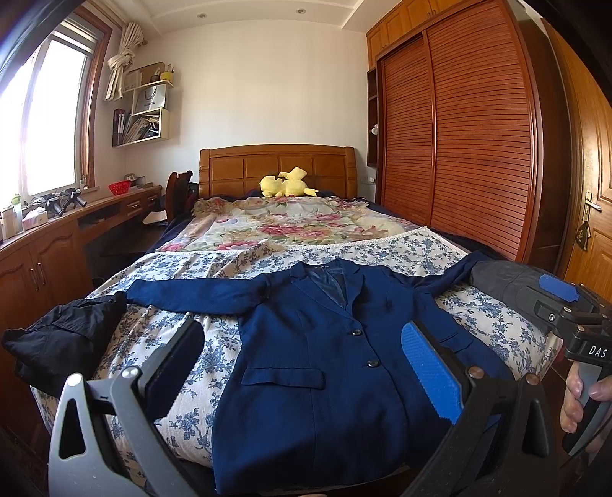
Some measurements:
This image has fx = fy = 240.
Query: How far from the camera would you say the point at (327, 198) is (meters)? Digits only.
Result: 1.85
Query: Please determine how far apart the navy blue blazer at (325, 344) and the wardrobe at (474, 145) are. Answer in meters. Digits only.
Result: 1.11
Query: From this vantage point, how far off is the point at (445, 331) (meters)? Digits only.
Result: 0.41
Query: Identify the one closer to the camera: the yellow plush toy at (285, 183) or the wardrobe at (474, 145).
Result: wardrobe
